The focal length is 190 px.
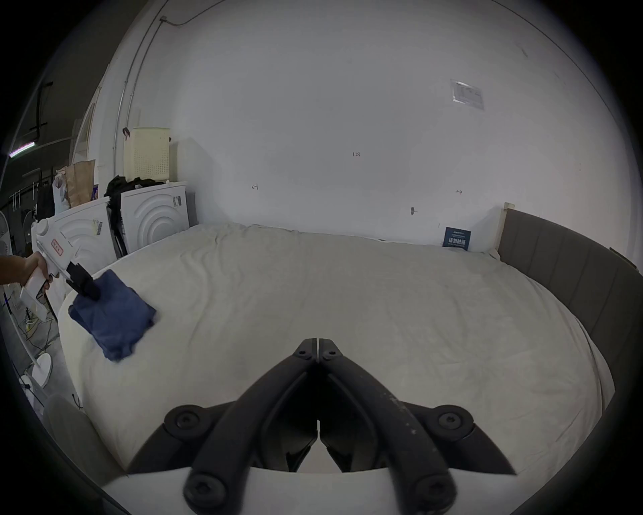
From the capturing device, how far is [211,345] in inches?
11.91

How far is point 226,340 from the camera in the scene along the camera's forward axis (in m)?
0.321

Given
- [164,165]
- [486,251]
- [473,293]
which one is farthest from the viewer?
[164,165]

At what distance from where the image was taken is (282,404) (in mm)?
55

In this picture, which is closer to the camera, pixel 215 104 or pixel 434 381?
pixel 434 381

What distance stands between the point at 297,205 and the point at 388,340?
965 millimetres

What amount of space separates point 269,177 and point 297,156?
22.5 cm

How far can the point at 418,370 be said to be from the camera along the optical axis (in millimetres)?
272

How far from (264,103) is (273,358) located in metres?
1.362

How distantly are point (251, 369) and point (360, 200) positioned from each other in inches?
38.32

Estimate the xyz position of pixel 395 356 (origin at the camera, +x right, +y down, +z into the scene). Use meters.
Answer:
(0.136, 0.183, 0.306)

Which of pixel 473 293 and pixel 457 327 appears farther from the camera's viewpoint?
pixel 473 293

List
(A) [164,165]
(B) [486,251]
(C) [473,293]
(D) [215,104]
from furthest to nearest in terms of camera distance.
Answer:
(A) [164,165] → (D) [215,104] → (B) [486,251] → (C) [473,293]

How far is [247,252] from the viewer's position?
0.740 metres

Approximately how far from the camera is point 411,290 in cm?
51.4

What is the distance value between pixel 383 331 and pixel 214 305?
40.1 cm

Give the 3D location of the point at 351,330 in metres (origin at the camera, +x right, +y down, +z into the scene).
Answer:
(0.062, 0.150, 0.373)

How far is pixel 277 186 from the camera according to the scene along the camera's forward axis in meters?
1.113

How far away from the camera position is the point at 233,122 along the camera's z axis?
39.91 inches

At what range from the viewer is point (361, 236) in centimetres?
109.5

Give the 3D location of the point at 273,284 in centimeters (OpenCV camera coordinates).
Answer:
(-13.8, 7.6, 52.5)

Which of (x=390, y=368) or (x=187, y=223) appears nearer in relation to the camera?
(x=390, y=368)

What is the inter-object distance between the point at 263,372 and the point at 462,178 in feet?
4.038
